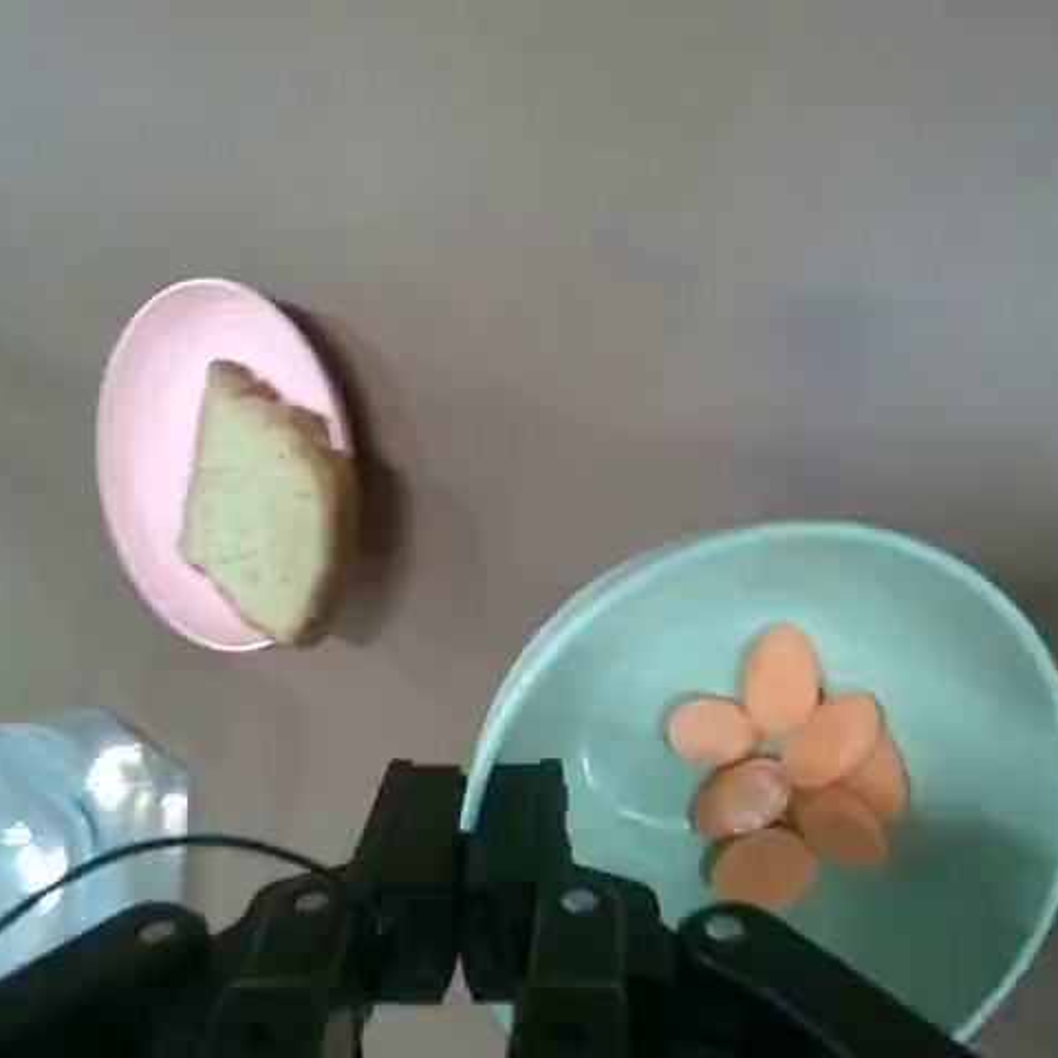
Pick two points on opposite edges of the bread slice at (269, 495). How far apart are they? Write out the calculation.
True size ≈ 11.1 cm
Edge pixels: (249, 623), (284, 403)
Size in the image = √((284 - 249)² + (623 - 403)²) = 223 px
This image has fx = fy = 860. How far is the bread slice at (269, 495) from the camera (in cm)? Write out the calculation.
Depth = focal length · true size / size in the image = 860 · 11.1 / 223 = 42.8 cm
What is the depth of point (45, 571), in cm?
61.1
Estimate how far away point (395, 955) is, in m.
0.110
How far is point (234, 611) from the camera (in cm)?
44.1
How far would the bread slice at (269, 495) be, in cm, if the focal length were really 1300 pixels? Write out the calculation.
Depth = focal length · true size / size in the image = 1300 · 11.1 / 223 = 64.7 cm
